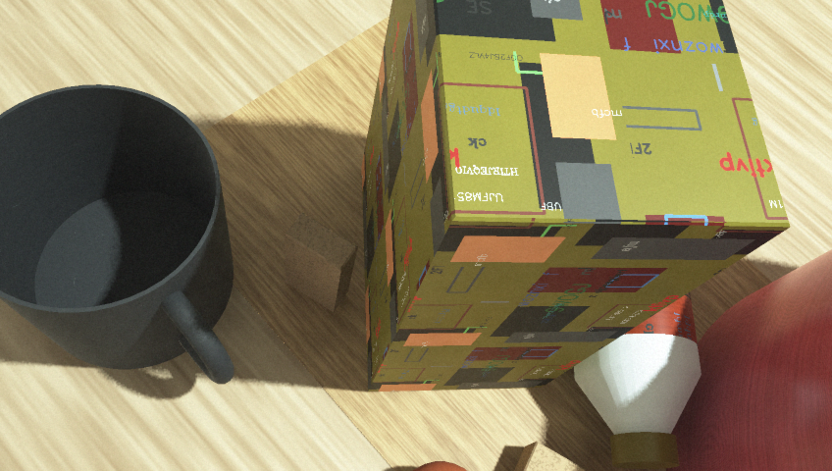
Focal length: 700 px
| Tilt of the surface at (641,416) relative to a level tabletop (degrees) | 40 |
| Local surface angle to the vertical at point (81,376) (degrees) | 90 |
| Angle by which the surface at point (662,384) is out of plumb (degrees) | 58 |
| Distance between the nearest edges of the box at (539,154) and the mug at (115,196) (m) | 0.062 |
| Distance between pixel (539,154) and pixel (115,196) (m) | 0.265 |
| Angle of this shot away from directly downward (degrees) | 26 |
